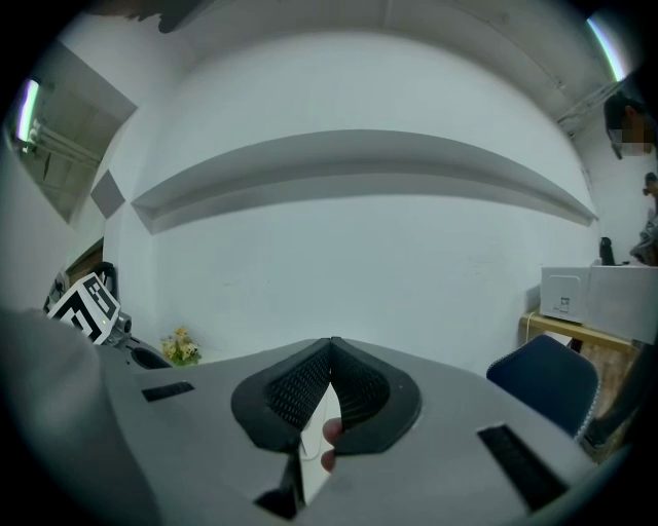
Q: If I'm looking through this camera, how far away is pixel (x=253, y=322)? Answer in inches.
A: 21 inches
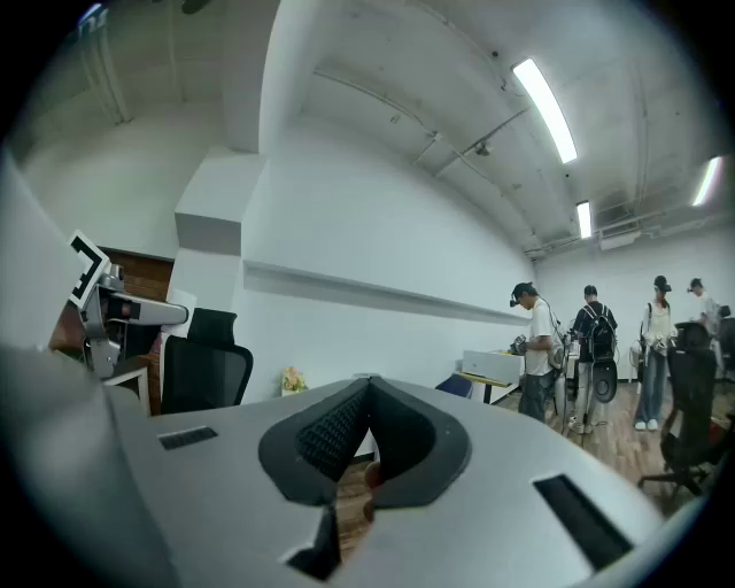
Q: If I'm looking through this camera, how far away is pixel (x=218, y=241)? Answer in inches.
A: 30 inches
